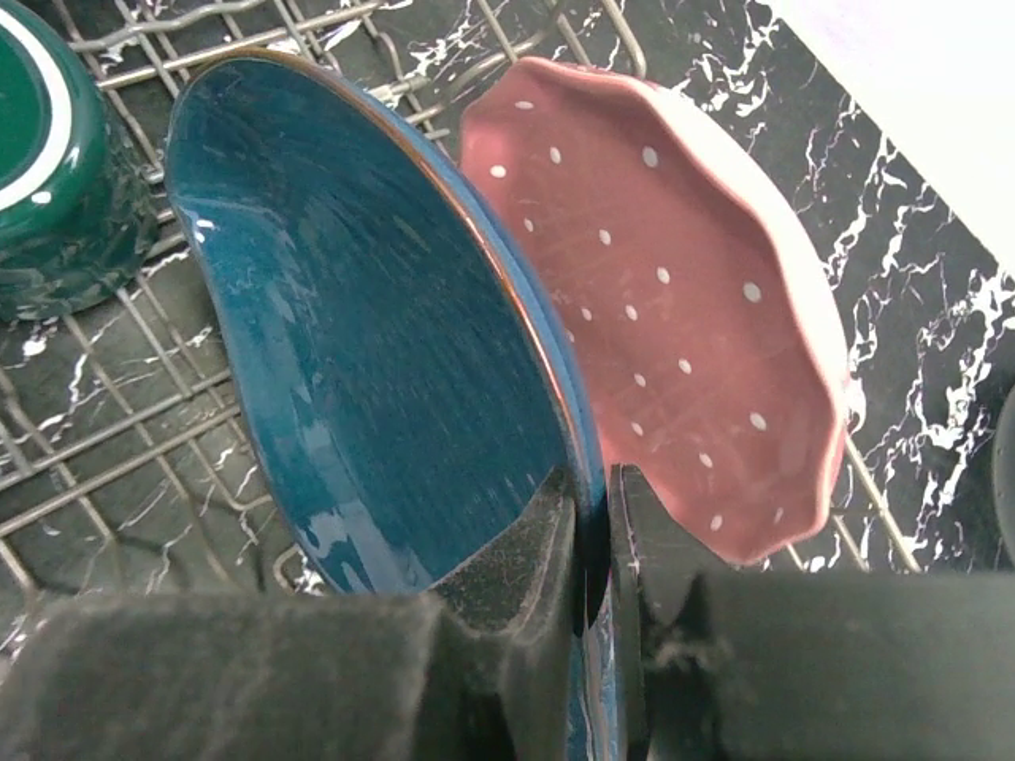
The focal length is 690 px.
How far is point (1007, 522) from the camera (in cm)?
47.6
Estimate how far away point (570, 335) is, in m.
0.301
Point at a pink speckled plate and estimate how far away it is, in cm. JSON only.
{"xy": [655, 229], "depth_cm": 22.1}
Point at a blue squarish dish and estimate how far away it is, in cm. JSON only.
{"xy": [413, 400], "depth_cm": 18.3}
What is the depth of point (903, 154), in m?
0.481
